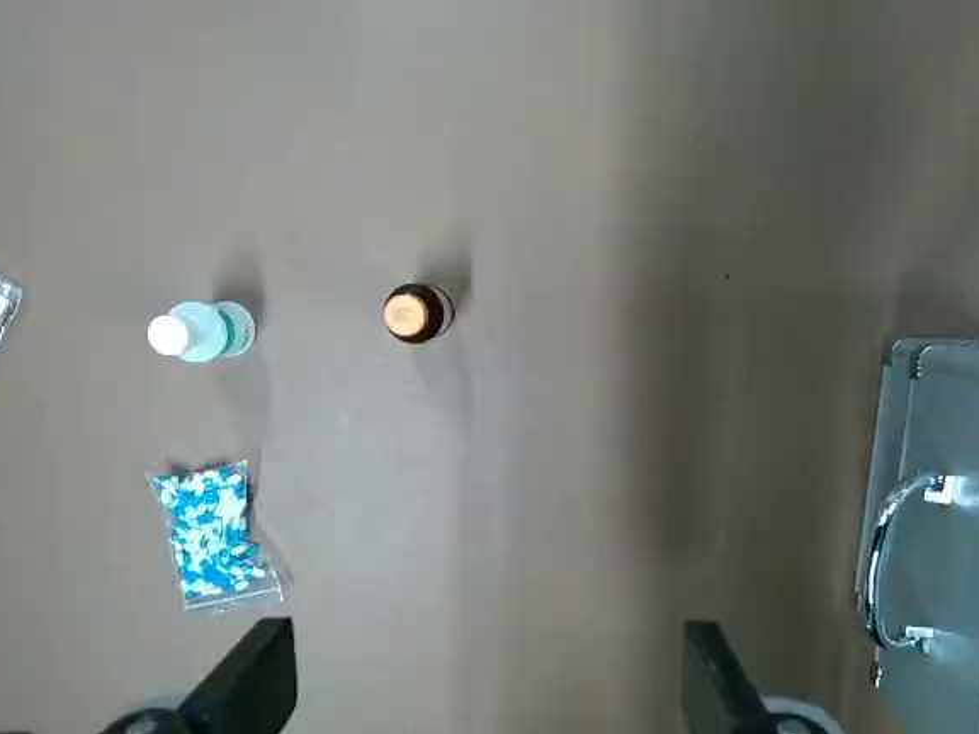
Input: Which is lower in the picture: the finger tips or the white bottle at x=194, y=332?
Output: The finger tips.
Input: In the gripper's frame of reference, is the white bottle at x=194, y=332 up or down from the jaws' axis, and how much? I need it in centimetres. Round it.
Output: 7 centimetres up.
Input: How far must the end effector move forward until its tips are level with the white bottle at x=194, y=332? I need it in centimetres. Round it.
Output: Approximately 33 centimetres.
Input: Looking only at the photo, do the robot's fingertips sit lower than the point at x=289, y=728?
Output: No.
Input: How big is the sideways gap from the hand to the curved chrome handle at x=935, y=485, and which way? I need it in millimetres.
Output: 243 millimetres to the right.
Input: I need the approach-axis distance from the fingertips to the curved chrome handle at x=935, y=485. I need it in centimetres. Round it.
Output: Approximately 23 centimetres.
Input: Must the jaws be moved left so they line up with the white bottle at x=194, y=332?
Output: Yes.
